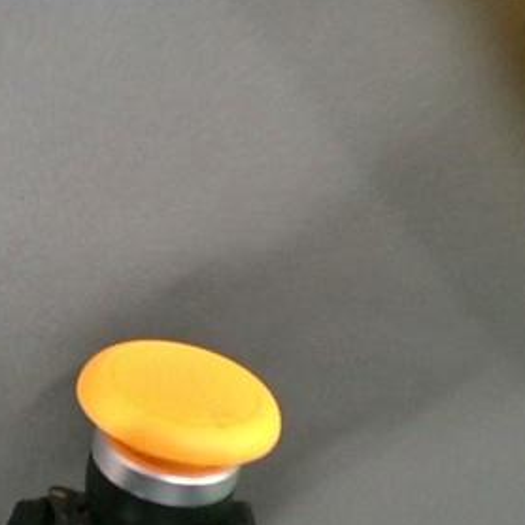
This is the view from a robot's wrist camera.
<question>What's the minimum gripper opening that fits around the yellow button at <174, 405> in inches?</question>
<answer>1.6</answer>
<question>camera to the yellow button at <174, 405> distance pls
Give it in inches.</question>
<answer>5.5</answer>
